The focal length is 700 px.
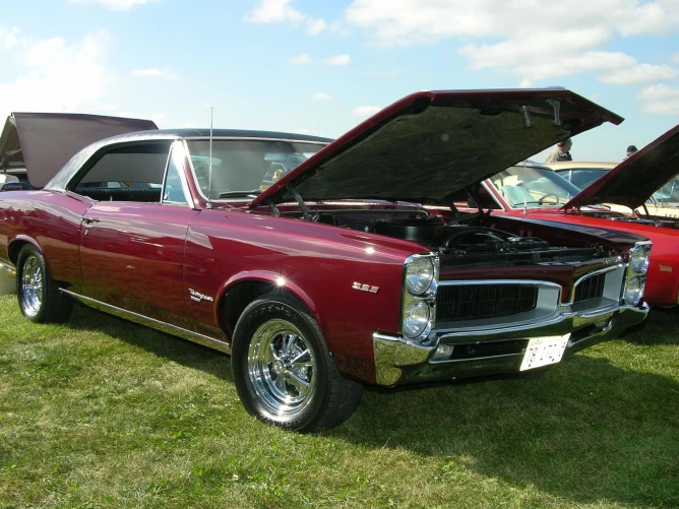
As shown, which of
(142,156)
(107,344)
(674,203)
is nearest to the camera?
(107,344)

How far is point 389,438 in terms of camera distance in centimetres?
333

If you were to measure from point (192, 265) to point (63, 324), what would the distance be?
7.26 feet

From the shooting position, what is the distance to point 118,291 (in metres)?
4.24

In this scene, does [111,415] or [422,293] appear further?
[111,415]

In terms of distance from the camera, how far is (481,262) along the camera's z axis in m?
3.16

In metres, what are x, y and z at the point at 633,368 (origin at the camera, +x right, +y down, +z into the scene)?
(1.95, 0.75, 4.68)

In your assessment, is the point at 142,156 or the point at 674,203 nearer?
the point at 142,156

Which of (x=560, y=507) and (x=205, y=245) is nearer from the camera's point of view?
(x=560, y=507)

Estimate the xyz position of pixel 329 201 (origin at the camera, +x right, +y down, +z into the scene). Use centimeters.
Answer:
(-6, -32, 429)

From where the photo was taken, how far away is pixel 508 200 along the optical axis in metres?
6.39

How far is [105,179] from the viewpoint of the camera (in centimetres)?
638

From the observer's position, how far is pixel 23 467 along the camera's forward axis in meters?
2.89

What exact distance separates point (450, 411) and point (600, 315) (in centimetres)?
92

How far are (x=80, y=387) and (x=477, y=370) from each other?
2267mm

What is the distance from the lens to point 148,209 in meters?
4.05

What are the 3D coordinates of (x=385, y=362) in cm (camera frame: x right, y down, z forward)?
(19, 44, 286)

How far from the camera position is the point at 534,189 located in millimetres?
6707

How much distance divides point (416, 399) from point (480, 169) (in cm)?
145

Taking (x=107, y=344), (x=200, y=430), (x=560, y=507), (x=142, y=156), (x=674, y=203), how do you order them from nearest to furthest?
(x=560, y=507)
(x=200, y=430)
(x=107, y=344)
(x=142, y=156)
(x=674, y=203)

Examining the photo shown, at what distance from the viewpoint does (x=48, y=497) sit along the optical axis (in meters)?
2.66

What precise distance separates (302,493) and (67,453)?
110 cm

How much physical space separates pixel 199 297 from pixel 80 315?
2.54 m
